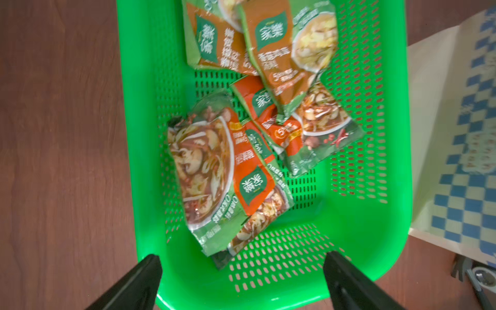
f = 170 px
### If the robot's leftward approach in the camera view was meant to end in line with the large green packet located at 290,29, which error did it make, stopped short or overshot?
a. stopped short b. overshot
b. overshot

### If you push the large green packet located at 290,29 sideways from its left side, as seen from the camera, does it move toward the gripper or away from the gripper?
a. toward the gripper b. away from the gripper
b. away from the gripper

